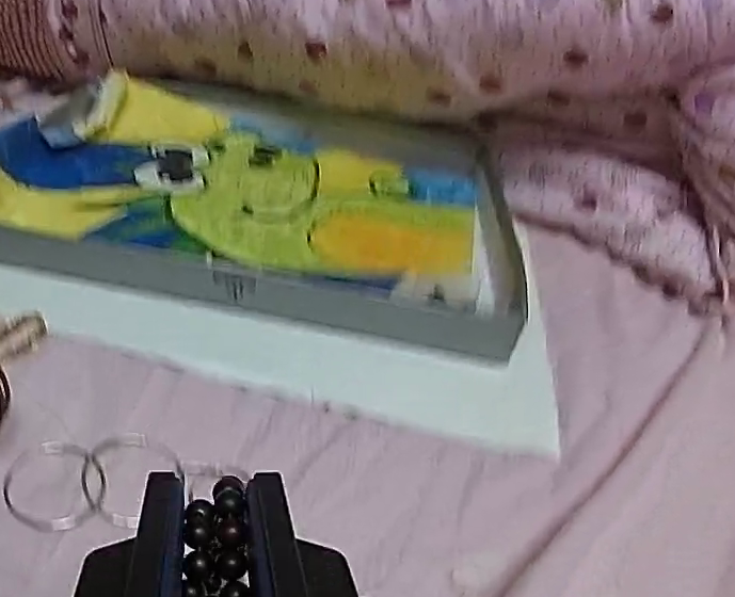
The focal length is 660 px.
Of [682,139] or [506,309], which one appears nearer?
[506,309]

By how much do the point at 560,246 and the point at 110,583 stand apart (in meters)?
0.487

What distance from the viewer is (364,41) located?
0.463 m

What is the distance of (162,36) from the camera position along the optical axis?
0.498 metres

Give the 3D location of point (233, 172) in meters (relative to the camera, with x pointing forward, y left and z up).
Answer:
(0.501, 0.103, 0.100)

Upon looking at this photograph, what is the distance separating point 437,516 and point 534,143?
366 mm

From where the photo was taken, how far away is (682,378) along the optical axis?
0.391 meters

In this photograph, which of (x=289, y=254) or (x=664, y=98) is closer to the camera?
(x=289, y=254)

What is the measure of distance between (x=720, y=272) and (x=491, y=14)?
0.257 metres

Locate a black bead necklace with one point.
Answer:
(214, 586)

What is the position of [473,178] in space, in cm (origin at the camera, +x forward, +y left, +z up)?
(55.2, -9.3, 10.1)

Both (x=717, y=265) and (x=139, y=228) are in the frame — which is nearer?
(x=139, y=228)

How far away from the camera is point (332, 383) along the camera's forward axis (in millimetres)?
341

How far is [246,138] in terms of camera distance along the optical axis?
1.795 feet

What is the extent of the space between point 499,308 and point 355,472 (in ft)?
0.543

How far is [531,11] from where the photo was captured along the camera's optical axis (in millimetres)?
426

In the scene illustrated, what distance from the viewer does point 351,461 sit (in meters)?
0.301

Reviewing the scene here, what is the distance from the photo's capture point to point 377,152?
55.9 cm
